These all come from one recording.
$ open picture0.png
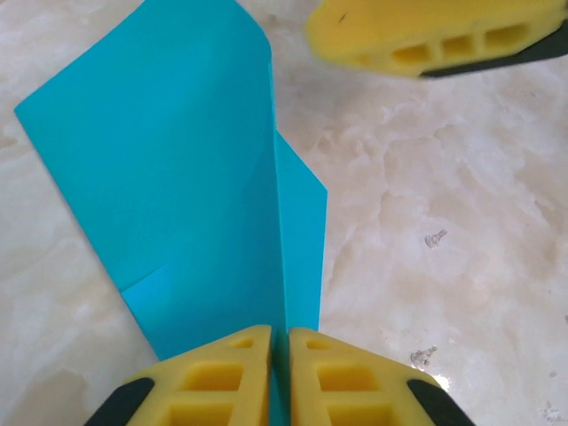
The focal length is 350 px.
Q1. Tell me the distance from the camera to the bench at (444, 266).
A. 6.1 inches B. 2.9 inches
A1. A

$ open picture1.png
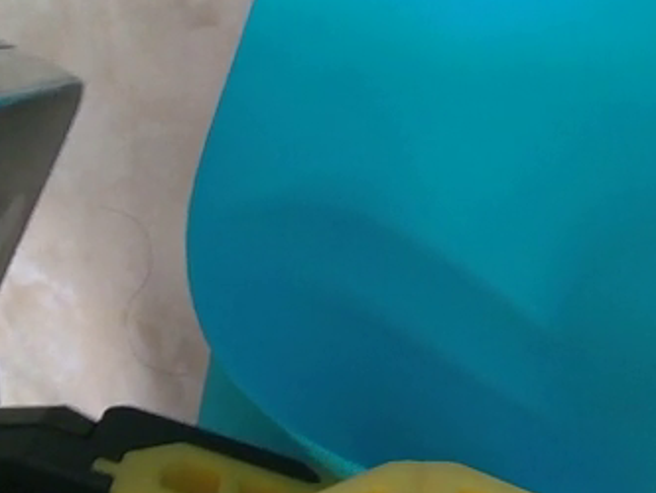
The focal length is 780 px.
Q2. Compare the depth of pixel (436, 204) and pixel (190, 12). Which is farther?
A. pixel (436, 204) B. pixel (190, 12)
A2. B

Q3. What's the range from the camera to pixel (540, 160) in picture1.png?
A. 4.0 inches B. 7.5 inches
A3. A

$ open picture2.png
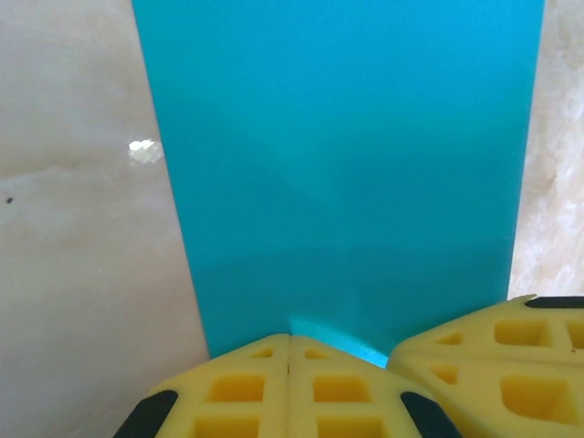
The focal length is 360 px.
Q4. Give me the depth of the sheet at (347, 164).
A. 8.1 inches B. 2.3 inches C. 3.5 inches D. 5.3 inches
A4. C

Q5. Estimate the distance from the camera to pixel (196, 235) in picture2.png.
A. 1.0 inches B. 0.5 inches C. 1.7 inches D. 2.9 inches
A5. D

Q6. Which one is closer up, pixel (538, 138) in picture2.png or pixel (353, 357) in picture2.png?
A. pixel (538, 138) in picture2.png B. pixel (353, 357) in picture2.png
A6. B

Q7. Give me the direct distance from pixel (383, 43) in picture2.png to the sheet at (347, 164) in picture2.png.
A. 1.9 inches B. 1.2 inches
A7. B

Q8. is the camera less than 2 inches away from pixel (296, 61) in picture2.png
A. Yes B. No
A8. B

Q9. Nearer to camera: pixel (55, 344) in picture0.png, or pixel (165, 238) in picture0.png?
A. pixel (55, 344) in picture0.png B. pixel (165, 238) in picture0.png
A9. A

